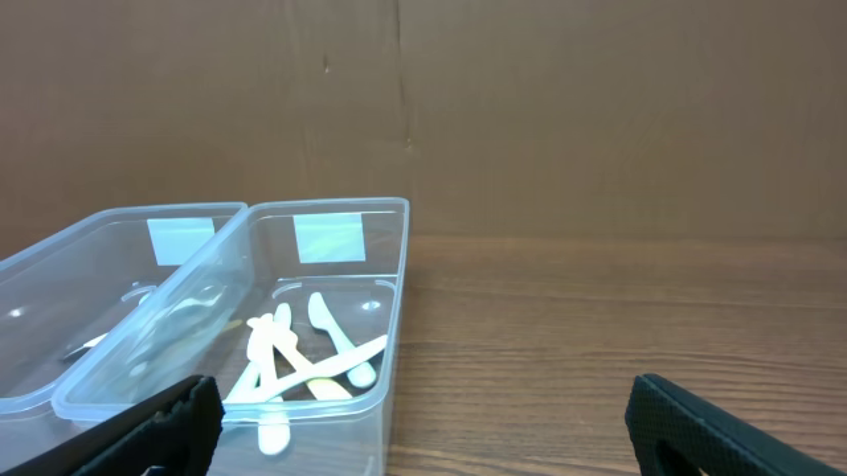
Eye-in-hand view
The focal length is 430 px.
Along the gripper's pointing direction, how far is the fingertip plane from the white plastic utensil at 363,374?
20.9 centimetres.
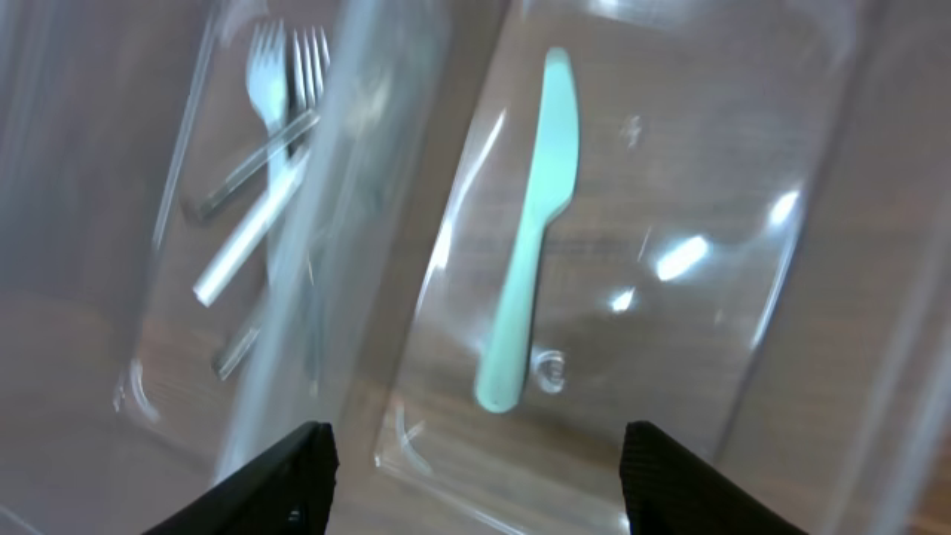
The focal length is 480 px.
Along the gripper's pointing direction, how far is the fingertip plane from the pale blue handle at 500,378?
12.8 centimetres.
